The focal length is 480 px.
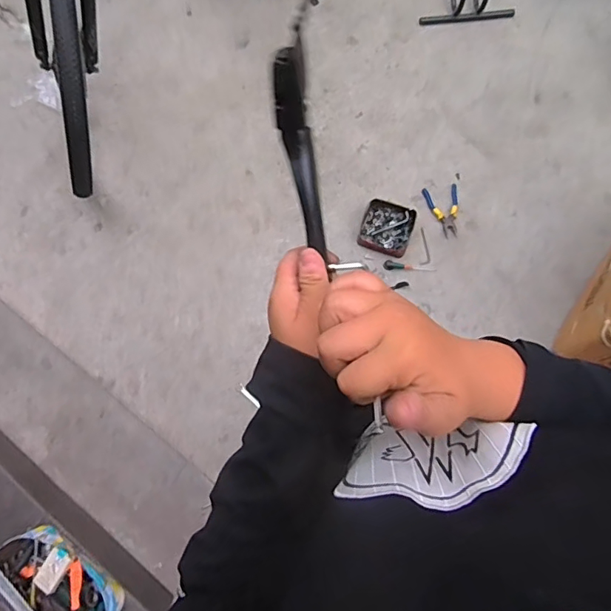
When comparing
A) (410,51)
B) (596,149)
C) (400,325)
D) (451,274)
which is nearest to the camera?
(400,325)

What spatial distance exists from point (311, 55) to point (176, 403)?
133.9 centimetres

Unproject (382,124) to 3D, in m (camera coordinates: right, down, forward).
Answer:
(0.266, -0.628, 1.675)

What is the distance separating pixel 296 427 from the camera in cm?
34.0

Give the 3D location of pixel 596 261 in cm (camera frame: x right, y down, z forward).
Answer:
(84.4, -12.8, 140.0)

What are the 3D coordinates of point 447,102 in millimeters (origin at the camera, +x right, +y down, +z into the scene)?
(493, -707, 1680)

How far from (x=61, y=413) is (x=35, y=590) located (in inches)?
18.24

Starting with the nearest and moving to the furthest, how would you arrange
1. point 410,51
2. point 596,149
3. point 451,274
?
point 451,274 < point 596,149 < point 410,51

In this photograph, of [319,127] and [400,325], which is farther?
[319,127]

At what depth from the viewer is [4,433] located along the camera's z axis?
1.365 meters

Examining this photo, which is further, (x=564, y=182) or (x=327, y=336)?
(x=564, y=182)

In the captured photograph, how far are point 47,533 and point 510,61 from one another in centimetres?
201.4

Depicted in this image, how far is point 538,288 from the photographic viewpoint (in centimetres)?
141.9

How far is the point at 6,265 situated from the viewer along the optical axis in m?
1.531

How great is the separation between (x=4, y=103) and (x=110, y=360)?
104.5 centimetres

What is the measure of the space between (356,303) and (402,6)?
1932mm

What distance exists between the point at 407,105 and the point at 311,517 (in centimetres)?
165.4

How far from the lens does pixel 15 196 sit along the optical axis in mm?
1632

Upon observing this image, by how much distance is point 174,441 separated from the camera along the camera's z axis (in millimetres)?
1324

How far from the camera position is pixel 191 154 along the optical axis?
162.0 cm

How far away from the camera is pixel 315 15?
180.2cm

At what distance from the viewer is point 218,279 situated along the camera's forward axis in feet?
4.858
